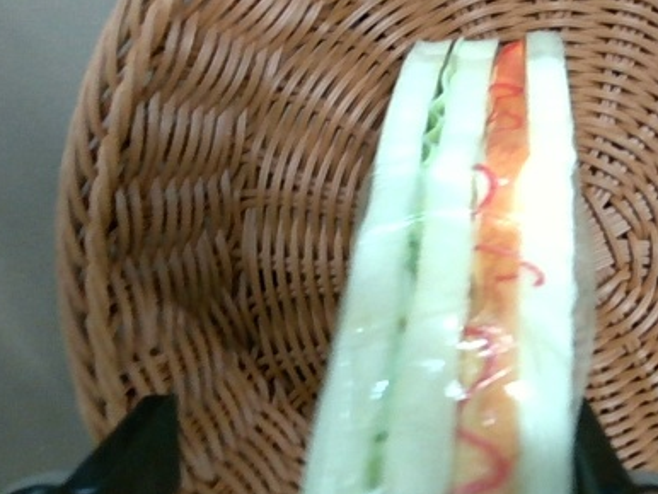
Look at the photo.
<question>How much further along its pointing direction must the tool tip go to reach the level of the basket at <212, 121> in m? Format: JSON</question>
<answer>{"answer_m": 0.053}</answer>
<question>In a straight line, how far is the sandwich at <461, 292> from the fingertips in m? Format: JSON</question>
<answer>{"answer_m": 0.040}</answer>
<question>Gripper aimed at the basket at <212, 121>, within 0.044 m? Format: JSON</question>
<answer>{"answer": false}</answer>
